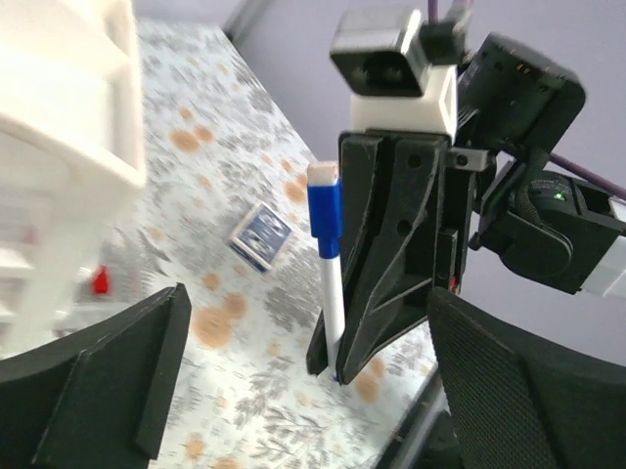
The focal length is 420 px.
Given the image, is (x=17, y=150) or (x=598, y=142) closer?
(x=17, y=150)

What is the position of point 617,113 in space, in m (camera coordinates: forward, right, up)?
(0.567, 0.413, 0.164)

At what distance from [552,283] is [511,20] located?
0.479 metres

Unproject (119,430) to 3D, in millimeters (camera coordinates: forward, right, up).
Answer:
(91, -42, -43)

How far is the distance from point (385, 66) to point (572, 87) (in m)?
0.120

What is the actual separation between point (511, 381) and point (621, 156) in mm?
644

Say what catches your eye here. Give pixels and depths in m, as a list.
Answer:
- marker (326,244): 0.173 m

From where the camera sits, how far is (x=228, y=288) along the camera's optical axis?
0.487m

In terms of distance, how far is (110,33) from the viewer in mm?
257

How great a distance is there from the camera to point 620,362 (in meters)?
0.663

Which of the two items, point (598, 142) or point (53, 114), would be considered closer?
point (53, 114)

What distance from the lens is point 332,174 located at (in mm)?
162

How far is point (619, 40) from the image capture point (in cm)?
54.3

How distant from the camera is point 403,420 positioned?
54.9 cm

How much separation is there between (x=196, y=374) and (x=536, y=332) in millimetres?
587

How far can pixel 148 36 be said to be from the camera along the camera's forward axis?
64.0 cm

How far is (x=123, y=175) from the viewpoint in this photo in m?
0.192

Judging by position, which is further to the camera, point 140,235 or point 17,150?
point 140,235
